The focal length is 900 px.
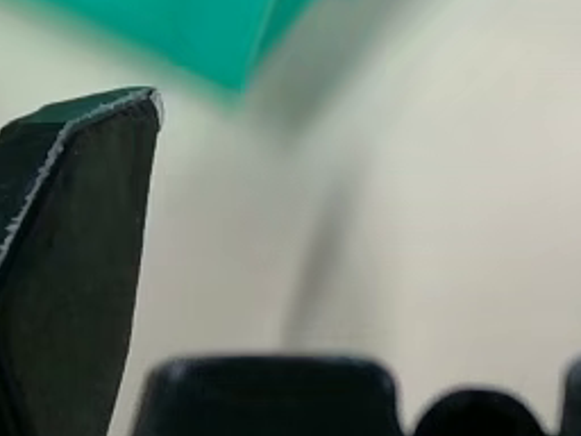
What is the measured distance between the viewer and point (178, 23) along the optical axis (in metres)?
0.16

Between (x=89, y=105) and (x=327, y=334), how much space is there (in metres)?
0.08

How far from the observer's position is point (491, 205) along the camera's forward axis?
16.9 centimetres

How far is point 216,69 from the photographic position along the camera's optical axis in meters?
0.16

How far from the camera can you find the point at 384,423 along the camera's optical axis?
5.4 centimetres

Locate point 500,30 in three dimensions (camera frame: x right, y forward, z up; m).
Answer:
(0.045, 0.190, 0.041)

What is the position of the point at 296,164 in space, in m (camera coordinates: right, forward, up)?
(0.001, 0.174, 0.011)

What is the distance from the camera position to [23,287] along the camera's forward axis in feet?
0.22

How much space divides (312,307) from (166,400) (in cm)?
10.6

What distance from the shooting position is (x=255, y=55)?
0.16 meters

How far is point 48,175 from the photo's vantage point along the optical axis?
0.07 metres

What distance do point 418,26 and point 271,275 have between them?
6.5cm

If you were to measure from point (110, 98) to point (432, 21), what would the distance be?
112mm

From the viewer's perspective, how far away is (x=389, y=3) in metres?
0.19

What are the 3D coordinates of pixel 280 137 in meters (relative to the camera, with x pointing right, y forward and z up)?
(-0.002, 0.177, 0.016)

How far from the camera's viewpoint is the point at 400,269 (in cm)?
16.4

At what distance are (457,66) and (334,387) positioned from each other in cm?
14.0
